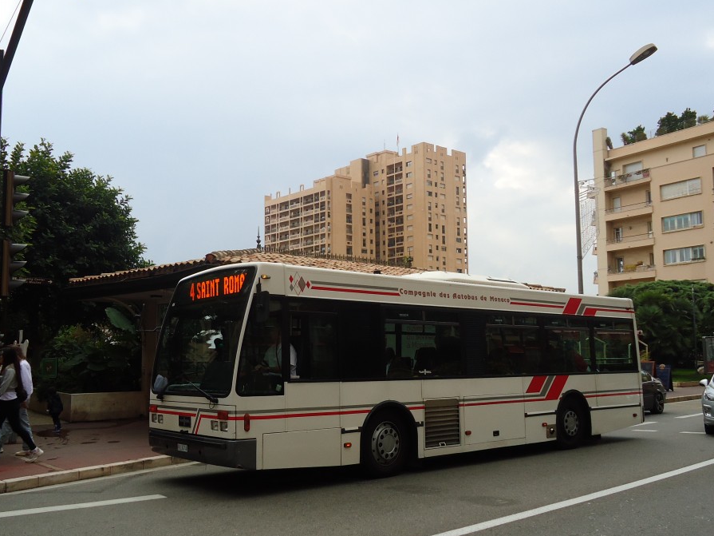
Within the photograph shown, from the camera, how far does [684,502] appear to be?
25.0ft

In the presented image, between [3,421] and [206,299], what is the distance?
4449 mm

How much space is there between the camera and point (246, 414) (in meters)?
7.80

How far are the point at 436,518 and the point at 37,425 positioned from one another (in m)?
12.5

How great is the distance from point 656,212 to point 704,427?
4887 cm

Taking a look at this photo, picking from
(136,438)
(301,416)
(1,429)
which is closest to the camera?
(301,416)

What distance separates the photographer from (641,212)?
61.1 m

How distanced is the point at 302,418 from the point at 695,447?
8014 millimetres

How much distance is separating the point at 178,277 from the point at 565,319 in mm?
7876

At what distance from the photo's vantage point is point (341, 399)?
8.70 m

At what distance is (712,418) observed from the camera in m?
13.6

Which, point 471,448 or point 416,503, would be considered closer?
point 416,503

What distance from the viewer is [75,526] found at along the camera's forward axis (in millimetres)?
6445

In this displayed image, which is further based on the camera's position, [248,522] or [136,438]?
[136,438]

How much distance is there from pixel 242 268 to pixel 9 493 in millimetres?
4301

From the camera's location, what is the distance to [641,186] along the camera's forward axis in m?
62.0

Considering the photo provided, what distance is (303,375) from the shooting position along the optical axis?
8.39 metres

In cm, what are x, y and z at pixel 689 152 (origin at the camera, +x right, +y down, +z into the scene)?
(2851, -989, 5872)

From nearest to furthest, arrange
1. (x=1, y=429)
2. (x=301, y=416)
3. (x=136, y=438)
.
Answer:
(x=301, y=416) < (x=1, y=429) < (x=136, y=438)

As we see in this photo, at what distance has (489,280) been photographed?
41.1 feet

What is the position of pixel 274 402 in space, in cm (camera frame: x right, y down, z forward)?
(-102, 165, 805)

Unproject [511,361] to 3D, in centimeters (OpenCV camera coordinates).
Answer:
(258, 157, 1119)

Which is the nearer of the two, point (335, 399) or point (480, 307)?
point (335, 399)
